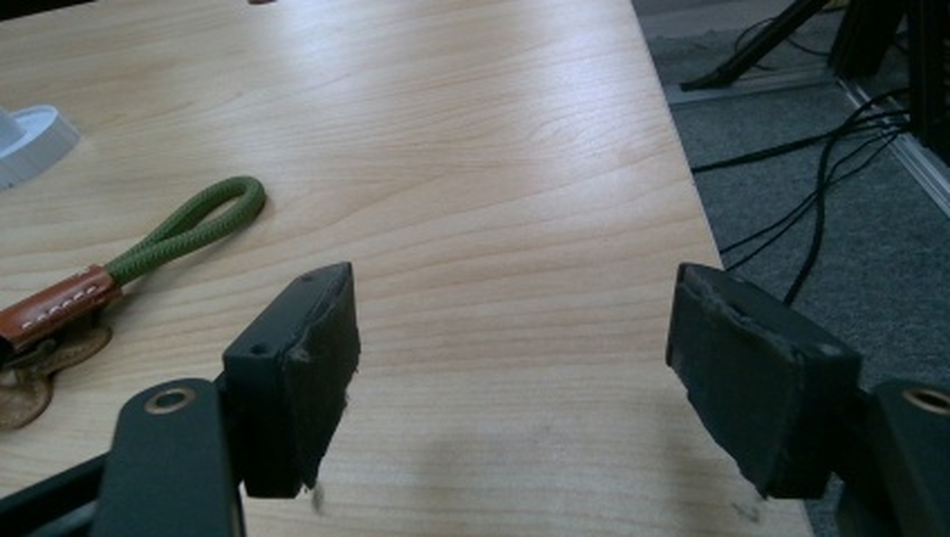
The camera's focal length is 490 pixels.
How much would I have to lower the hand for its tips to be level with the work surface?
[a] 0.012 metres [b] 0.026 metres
[b] 0.026 metres
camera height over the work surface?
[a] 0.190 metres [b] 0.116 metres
[b] 0.116 metres
